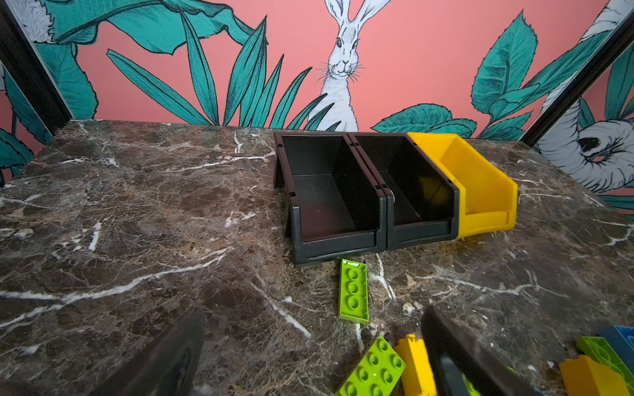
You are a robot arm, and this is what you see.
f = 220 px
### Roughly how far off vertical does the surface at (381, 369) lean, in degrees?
86 deg

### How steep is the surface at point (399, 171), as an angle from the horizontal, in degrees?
88 deg

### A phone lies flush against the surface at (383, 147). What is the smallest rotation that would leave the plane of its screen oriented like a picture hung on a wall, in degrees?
1 deg

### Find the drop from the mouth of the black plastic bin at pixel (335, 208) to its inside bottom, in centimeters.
7.8 cm

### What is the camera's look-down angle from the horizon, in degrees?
45 deg

